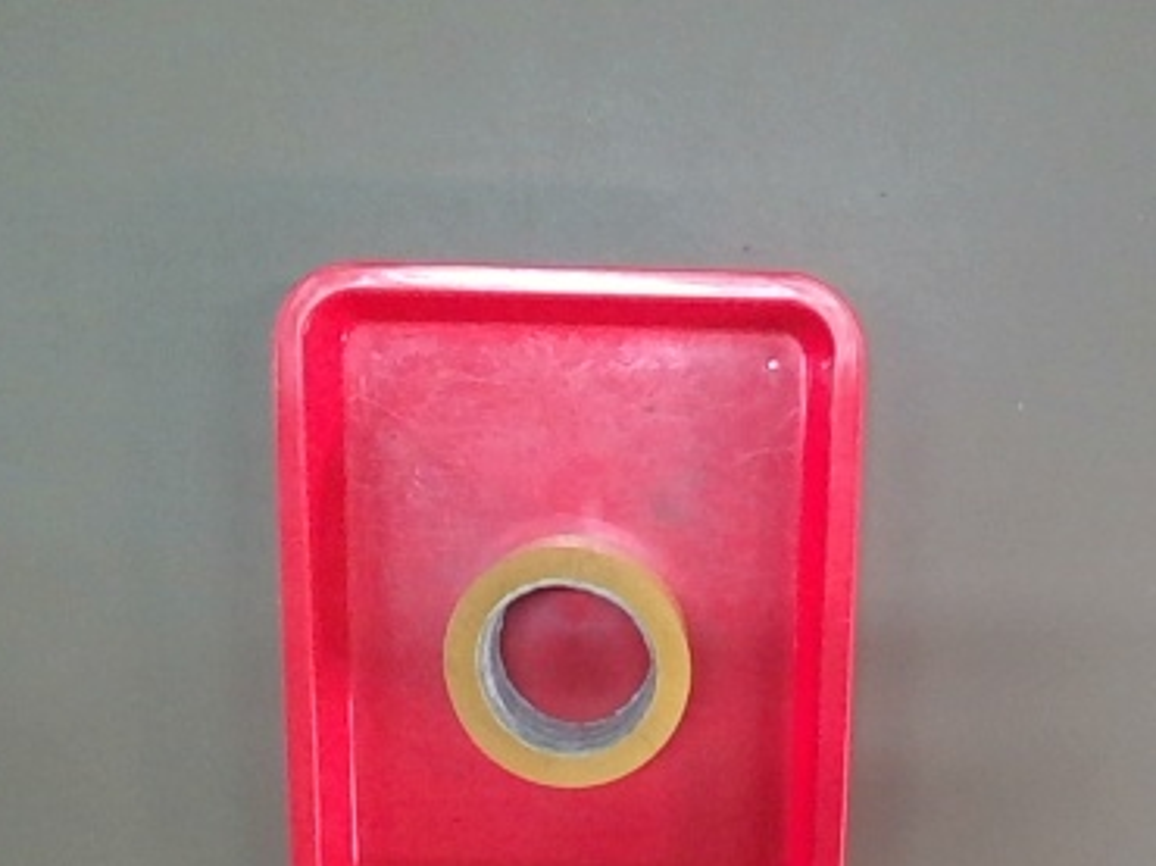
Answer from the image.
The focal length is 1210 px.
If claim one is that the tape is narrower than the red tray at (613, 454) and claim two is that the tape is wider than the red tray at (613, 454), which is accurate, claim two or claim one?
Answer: Claim one.
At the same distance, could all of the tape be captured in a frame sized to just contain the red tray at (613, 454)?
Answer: Yes.
